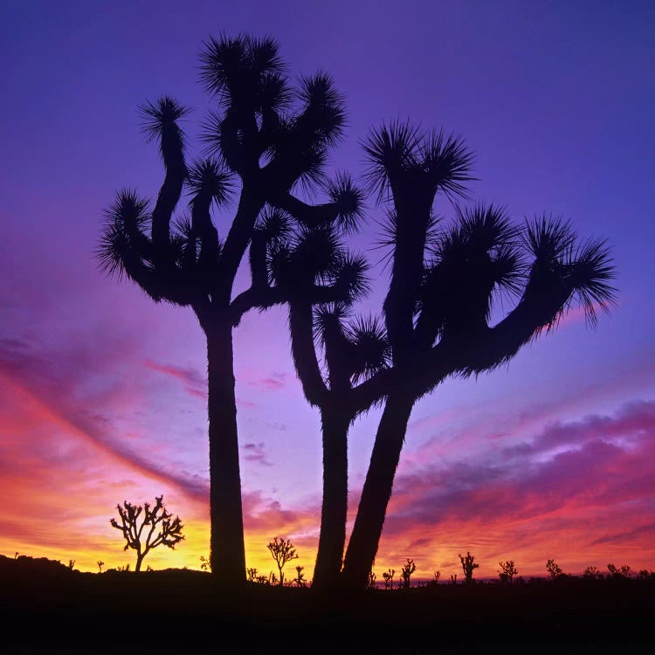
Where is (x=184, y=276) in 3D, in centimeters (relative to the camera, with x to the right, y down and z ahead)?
(-247, -88, 1096)

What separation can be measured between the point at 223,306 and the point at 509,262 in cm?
483

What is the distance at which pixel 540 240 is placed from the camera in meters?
10.1

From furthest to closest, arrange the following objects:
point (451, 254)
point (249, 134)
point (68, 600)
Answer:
point (249, 134) → point (451, 254) → point (68, 600)

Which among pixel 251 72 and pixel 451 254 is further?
pixel 251 72

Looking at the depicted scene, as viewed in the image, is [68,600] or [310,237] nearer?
[68,600]

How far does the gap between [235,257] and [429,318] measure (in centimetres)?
381

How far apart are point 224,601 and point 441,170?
699 cm

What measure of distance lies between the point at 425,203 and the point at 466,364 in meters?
2.53

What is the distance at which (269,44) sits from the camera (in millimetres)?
12258

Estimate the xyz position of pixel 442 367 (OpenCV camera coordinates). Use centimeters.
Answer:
(163, 56, 899)

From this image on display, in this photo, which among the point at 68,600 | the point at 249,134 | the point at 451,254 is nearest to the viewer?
the point at 68,600

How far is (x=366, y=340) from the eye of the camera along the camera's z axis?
37.7 ft

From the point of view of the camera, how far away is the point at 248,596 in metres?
9.10

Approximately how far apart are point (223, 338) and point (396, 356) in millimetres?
3261

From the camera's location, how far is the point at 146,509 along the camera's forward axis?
59.6ft

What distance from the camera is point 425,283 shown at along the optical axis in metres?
9.55

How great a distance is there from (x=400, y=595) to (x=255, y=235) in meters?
6.71

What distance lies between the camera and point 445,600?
851 centimetres

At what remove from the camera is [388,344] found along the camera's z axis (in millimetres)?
10664

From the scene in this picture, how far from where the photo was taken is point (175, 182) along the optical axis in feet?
39.0

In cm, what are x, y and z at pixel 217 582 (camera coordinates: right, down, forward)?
(-171, 394, 982)

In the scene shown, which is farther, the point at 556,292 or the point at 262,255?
the point at 262,255
